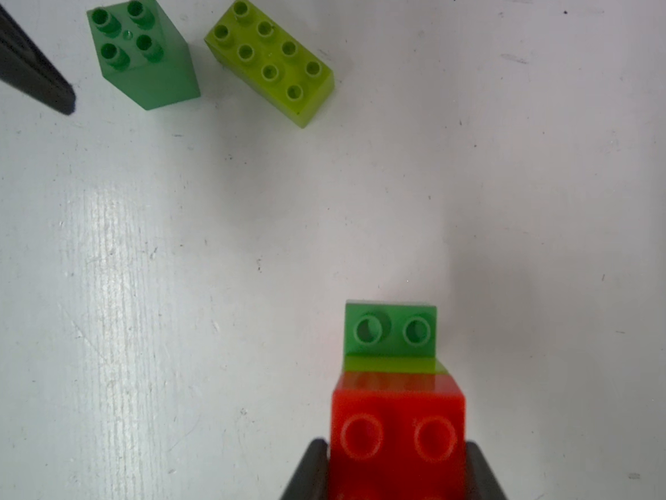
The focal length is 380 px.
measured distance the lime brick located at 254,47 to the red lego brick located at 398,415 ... 19.5 centimetres
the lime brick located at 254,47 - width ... 3.3 centimetres
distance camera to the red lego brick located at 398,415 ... 8.9 centimetres
